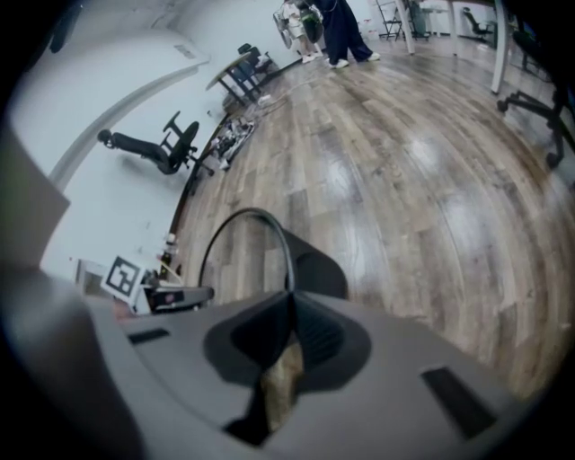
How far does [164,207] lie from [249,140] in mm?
1233

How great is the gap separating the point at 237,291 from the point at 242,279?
0.186 feet

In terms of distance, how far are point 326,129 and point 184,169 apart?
6.291ft

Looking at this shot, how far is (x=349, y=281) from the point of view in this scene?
0.332 metres

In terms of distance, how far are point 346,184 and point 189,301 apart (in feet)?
1.721

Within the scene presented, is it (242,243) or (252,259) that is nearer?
(252,259)

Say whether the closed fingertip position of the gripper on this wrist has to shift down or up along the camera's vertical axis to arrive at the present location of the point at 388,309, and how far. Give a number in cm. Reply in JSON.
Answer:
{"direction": "down", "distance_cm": 15.5}

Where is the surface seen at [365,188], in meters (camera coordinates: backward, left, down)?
(-0.400, -0.248, -0.122)

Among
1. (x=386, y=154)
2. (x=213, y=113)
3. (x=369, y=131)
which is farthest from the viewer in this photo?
(x=213, y=113)

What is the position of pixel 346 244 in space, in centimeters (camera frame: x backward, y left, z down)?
(-37.3, -16.6, 5.7)

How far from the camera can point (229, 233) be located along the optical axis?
690 mm

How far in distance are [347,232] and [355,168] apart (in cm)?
24.5

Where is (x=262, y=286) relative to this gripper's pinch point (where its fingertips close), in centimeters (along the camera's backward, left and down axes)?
(-36.1, 9.1, 17.2)

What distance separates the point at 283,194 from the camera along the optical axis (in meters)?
0.579

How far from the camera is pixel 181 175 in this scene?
1.470 metres

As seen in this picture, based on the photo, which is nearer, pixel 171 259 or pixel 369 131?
pixel 369 131

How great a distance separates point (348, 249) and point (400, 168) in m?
0.326

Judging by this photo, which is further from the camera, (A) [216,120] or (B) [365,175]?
(A) [216,120]

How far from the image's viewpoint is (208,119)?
199.4 centimetres

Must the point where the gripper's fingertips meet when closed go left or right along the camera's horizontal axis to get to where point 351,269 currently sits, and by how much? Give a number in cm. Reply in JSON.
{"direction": "right", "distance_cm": 17.8}

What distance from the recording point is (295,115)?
2.730ft

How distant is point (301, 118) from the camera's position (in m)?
0.771

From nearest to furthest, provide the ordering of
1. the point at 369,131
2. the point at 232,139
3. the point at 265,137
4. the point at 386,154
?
the point at 386,154, the point at 369,131, the point at 265,137, the point at 232,139

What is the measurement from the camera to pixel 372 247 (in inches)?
13.13

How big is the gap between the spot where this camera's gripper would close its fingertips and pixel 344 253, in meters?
0.310

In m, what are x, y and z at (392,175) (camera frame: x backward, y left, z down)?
(-0.363, -0.334, -0.162)

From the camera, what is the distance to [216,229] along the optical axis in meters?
0.787
